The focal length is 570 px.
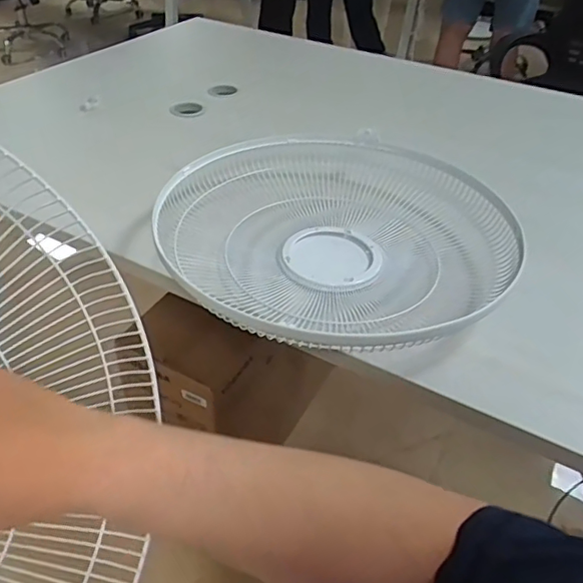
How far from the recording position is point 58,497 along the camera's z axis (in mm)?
316

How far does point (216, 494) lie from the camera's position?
0.34m

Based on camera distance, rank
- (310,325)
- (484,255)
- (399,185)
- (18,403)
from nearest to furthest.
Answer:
(18,403)
(310,325)
(484,255)
(399,185)

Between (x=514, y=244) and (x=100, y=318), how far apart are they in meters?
0.49

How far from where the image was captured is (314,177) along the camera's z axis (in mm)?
867

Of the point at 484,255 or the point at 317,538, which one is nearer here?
the point at 317,538

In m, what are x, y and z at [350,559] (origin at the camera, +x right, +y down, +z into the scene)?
(0.036, 0.165, 0.355)

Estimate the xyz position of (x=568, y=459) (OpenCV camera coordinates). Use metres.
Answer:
(0.268, 0.162, 0.562)

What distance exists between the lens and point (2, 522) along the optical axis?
12.29 inches

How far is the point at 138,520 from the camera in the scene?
0.34 m

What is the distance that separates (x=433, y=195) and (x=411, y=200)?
37 mm

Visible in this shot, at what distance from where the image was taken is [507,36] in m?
2.15

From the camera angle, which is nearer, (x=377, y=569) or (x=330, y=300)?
(x=377, y=569)

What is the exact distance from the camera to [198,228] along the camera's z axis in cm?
73.7

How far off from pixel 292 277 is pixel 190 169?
0.697 feet

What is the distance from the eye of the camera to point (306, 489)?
353 millimetres

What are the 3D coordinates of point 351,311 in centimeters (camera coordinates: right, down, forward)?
(7.1, 2.3, 68.4)

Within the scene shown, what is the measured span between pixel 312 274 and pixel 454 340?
0.18 meters

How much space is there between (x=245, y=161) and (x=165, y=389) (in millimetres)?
412

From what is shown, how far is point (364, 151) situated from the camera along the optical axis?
87.9 centimetres

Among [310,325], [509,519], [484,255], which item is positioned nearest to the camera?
[509,519]

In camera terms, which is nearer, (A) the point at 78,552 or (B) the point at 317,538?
(B) the point at 317,538

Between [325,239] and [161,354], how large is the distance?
34.7cm
